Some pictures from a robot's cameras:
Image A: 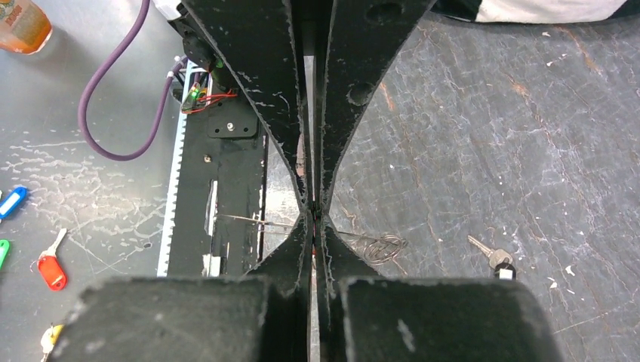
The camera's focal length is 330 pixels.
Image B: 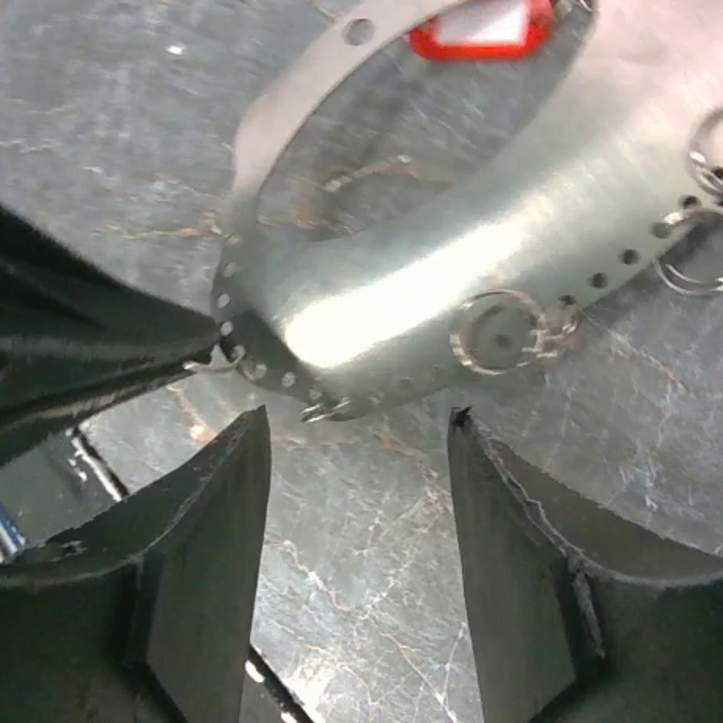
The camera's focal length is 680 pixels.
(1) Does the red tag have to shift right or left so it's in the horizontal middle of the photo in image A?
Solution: right
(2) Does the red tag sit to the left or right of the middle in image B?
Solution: right
